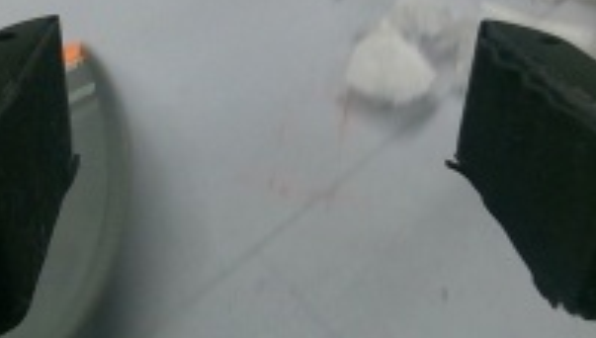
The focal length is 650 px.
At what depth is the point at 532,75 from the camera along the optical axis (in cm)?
9.8

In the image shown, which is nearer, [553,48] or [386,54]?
[553,48]

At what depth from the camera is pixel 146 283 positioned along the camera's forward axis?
0.709ft

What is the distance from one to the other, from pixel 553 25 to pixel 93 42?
190mm

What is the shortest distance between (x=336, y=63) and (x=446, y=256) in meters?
0.090

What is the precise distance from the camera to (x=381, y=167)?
23.1 cm

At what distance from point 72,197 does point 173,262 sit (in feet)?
0.163

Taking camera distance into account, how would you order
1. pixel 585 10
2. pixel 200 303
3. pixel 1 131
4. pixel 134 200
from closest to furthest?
1. pixel 1 131
2. pixel 200 303
3. pixel 134 200
4. pixel 585 10

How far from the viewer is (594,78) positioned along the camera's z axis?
94 mm

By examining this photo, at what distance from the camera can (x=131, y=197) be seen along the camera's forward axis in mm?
235

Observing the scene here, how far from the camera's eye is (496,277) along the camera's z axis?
206mm

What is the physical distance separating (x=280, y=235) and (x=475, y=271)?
0.206 ft

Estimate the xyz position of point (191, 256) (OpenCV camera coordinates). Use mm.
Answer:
(-37, 30, 220)

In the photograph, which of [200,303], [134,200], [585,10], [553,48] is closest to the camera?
[553,48]

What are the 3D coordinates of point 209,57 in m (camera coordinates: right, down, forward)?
(-0.038, -0.047, 0.267)

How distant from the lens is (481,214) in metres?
0.218

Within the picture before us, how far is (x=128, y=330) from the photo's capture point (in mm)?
208

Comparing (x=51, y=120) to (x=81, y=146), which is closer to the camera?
(x=51, y=120)

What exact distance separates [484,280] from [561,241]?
0.117m

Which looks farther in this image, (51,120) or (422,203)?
(422,203)

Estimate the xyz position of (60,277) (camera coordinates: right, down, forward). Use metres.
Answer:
(-0.082, 0.038, 0.218)

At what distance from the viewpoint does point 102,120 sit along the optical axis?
0.251 metres

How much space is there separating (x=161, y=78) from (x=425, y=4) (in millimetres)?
113
